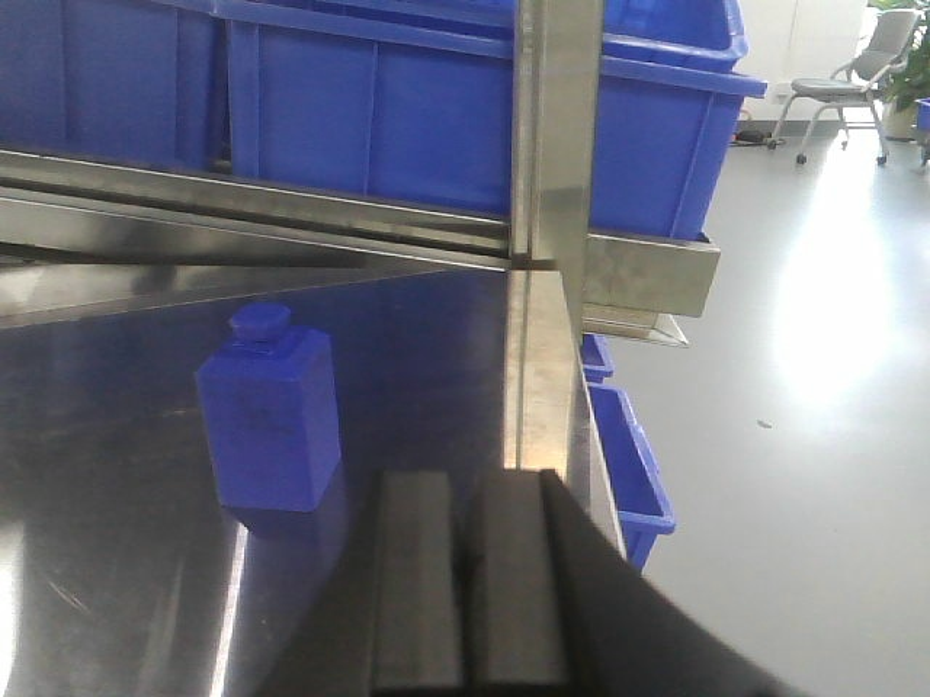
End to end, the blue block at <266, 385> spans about 9.2cm.
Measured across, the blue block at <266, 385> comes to 5.5cm.
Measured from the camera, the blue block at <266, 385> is 29.3cm away.
